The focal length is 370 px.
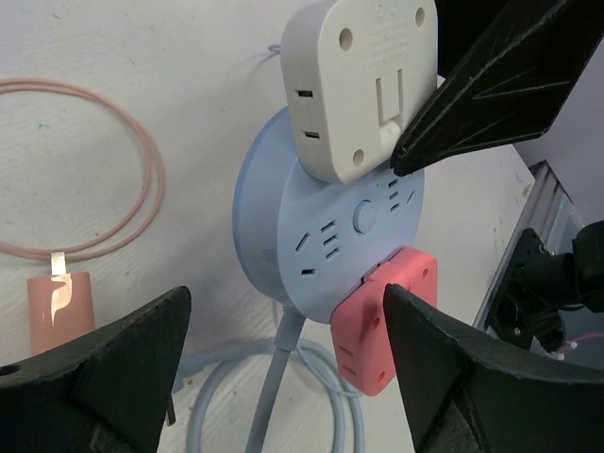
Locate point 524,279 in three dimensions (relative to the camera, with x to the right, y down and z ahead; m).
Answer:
(0.274, 0.064, 0.463)

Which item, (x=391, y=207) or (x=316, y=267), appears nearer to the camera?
(x=316, y=267)

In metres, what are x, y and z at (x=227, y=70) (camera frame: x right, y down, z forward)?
(-0.072, -0.143, 0.328)

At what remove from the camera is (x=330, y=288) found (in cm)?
15.1

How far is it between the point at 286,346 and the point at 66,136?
0.658ft

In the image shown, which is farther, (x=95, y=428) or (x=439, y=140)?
(x=439, y=140)

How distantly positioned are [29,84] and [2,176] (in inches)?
2.60

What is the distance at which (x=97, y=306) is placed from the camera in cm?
21.9

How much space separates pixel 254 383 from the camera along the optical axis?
0.26m

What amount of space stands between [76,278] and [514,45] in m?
0.21

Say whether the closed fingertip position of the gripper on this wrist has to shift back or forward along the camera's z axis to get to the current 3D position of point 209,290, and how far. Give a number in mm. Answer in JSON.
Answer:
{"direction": "forward", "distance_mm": 112}

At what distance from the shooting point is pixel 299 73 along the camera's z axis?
10.2 centimetres

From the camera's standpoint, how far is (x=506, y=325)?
427 millimetres

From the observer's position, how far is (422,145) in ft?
0.44

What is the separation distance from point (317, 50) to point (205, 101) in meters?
0.23

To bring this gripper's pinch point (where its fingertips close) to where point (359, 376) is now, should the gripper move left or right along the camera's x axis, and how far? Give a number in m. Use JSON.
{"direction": "right", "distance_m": 0.031}

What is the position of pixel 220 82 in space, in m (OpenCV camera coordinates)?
(-0.077, -0.128, 0.319)

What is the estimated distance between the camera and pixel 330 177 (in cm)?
12.0

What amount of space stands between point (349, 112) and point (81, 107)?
0.22 m

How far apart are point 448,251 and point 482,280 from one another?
6.6 centimetres

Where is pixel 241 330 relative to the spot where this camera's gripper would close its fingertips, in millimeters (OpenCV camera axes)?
(-40, 48, 115)

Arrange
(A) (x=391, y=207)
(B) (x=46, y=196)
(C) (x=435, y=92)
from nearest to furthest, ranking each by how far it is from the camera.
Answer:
(C) (x=435, y=92) < (A) (x=391, y=207) < (B) (x=46, y=196)

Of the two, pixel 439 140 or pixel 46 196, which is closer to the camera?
pixel 439 140

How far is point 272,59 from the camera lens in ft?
1.19

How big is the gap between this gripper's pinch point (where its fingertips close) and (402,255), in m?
0.06

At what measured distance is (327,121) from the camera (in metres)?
0.11

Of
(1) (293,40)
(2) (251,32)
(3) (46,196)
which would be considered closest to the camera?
(1) (293,40)
